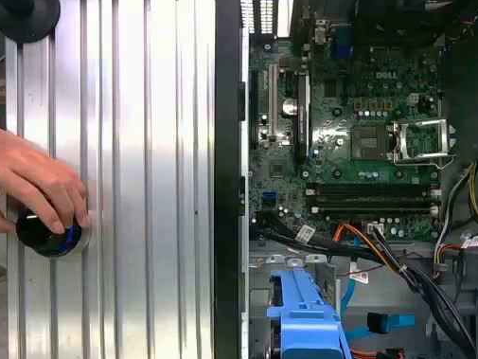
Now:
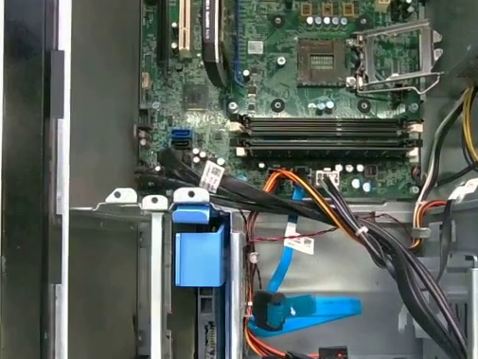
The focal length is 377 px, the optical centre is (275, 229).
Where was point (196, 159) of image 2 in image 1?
[281, 214]
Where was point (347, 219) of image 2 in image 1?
[392, 260]
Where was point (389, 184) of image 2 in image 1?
[416, 230]
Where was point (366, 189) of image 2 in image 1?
[401, 235]
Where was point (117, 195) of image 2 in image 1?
[271, 258]
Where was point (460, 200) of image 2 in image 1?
[469, 250]
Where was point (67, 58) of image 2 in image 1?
[246, 180]
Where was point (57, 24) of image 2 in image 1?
[240, 160]
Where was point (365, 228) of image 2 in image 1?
[405, 266]
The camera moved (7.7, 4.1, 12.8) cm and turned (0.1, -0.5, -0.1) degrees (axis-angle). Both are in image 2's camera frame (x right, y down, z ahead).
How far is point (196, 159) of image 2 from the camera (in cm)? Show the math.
In image 1: (281, 214)
Lens distortion: small
With the camera's turn undone = (281, 214) rotated by (-0.1, 0.5, 0.1) degrees = (284, 215)
Shift in x = 284 - 196 = 88 px
Pixels from centre = 284 - 275 = 9 px
Depth = (focal length * move right - pixels from centre * move ahead) / shift = (377 * 7.7 - 9 * 12.8) / 88 = (2902.9 - 115.2) / 88 = 2787.7 / 88 = 31.7 cm
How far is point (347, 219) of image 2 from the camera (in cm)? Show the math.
In image 1: (392, 260)
Lens distortion: small
With the camera's turn undone = (392, 260) rotated by (-0.1, 0.5, 0.1) degrees = (396, 261)
Shift in x = 396 - 347 = 49 px
Pixels from centre = 396 - 275 = 121 px
Depth = (focal length * move right - pixels from centre * move ahead) / shift = (377 * 7.7 - 121 * 12.8) / 49 = (2902.9 - 1548.8) / 49 = 1354.1 / 49 = 27.6 cm
